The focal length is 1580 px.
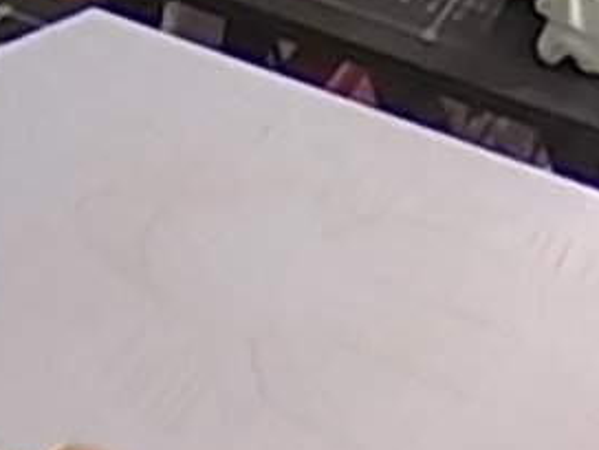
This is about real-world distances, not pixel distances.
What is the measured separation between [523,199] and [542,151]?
13.2 centimetres

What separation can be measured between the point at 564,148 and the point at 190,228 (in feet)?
1.06

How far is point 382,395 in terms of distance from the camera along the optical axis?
0.84 meters

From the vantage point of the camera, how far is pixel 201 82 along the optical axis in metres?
1.04

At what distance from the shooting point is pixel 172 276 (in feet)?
2.91

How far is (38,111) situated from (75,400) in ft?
0.77

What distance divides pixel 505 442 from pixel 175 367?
17.6cm

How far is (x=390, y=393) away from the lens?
84.8cm

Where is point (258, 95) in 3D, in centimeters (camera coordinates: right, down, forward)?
(-2.7, -8.3, 104.2)

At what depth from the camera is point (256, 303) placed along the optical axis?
34.80 inches

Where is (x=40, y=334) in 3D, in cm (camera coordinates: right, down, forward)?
(-13.4, 5.6, 81.2)

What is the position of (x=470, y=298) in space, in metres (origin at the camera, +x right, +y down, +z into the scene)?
(0.098, 0.044, 0.945)

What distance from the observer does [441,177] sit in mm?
1013

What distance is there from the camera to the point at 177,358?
32.87 inches

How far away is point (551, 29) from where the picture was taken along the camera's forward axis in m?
1.17

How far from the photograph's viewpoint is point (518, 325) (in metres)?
0.93

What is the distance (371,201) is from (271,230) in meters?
0.07

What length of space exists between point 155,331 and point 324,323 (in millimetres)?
98
